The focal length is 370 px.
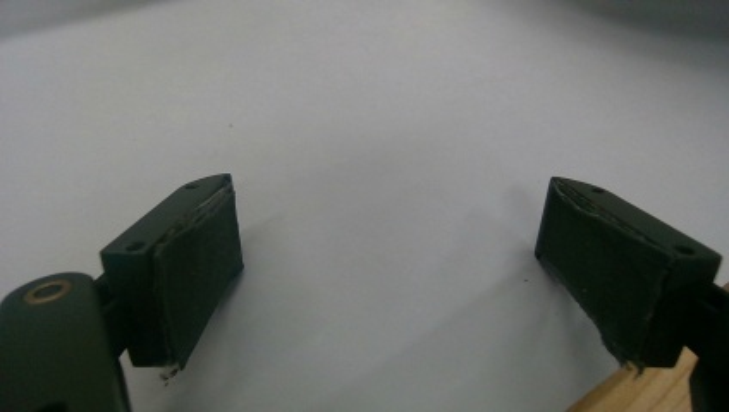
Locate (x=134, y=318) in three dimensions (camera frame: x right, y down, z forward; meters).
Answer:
(-0.037, 0.019, 0.060)

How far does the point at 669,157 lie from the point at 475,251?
81 millimetres

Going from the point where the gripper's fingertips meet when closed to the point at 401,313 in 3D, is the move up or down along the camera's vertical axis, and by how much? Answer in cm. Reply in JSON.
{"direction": "down", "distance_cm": 2.0}

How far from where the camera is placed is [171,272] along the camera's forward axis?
62 millimetres

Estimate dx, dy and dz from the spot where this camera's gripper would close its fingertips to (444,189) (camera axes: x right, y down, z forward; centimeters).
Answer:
(1.4, -1.1, 0.2)

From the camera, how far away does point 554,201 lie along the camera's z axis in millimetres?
80

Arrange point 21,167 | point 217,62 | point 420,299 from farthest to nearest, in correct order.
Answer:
point 217,62, point 21,167, point 420,299

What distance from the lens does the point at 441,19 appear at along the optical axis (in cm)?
16.8

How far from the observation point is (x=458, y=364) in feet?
0.28

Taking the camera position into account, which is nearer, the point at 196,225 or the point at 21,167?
the point at 196,225

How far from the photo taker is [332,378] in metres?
0.08

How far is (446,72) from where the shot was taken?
147 mm

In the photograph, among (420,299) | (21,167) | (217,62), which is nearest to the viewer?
(420,299)

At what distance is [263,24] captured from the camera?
0.16 m

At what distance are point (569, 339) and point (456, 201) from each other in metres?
0.05

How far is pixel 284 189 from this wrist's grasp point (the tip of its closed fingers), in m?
0.04

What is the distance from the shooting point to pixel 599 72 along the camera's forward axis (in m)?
0.15

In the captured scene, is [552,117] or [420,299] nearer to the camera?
[420,299]

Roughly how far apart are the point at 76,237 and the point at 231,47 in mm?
94

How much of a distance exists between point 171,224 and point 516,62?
144mm

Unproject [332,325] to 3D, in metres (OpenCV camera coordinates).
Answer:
(-0.007, 0.029, 0.091)

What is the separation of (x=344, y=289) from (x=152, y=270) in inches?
1.89

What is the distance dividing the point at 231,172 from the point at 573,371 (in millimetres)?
107

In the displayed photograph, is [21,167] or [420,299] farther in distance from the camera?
[21,167]

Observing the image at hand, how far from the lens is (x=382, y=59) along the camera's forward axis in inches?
5.92

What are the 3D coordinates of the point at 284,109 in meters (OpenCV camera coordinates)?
(-0.028, -0.034, 0.133)

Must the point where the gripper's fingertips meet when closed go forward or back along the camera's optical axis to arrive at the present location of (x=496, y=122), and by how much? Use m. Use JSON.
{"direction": "forward", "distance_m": 0.019}
